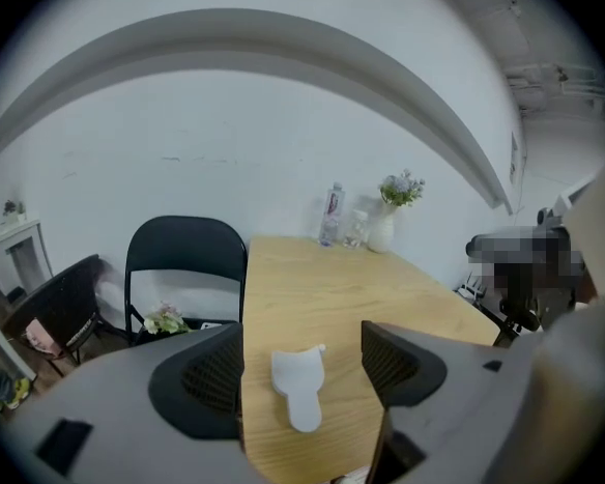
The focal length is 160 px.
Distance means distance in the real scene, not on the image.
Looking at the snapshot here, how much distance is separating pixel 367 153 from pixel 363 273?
0.483m

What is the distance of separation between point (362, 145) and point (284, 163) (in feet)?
1.059

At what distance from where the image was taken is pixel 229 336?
0.210ft

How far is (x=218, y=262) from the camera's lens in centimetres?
46.4

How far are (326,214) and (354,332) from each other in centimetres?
39.8

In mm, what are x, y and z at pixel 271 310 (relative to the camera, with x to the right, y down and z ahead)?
(-49, 110, 234)

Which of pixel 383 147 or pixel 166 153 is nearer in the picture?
pixel 166 153

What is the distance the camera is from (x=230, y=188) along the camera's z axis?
49.0 centimetres

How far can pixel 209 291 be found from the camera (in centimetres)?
59.4

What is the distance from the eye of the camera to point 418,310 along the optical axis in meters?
0.280

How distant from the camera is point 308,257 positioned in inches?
17.82

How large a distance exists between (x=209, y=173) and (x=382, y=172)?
26.77 inches

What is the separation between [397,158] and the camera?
23.95 inches

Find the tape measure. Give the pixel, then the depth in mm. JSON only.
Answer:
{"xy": [299, 385], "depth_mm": 120}

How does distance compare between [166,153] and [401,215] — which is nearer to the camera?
[166,153]

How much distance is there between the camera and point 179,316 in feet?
1.448

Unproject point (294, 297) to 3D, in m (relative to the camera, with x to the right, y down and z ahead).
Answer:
(-0.014, 0.102, 0.273)

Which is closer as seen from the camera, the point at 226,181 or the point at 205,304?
the point at 226,181
